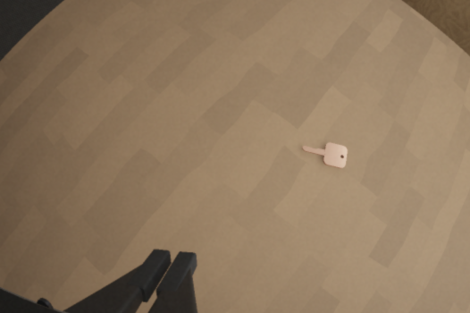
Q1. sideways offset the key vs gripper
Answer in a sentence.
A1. The TCP must translate sideways to align with the key, by 4.1 in to the right.

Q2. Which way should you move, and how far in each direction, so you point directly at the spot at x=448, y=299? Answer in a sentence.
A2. The alignment correction needed for the spot at x=448, y=299 in the gripper frame is 9.9 in to the right and 6.0 in down.

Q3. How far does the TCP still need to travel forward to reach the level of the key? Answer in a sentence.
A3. The axial distance from the jaws to the key is 7.6 in.

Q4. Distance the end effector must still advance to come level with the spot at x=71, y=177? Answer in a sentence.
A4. Measured along the approach axis, the fingertips are short of the spot at x=71, y=177 by 5.7 in.

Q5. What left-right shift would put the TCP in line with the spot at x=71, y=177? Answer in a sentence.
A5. The TCP must translate sideways to align with the spot at x=71, y=177, by 6.5 in to the left.

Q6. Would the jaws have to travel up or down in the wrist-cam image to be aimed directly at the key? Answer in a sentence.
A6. For the jaws to point directly at the key, the camera frame direction is up.

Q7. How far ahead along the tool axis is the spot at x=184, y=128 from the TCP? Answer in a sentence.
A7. The gripper's remaining advance to be level with the spot at x=184, y=128 is 7.3 in.

